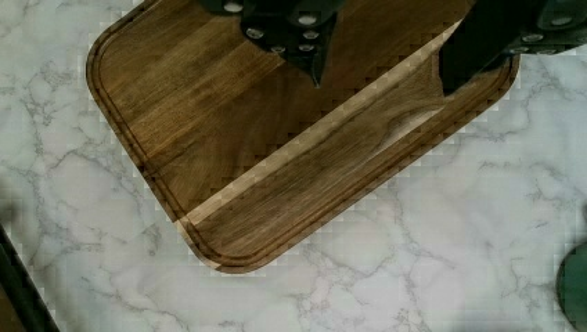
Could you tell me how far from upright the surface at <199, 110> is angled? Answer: ~90 degrees
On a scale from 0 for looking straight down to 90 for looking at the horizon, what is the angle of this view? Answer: ~9 degrees
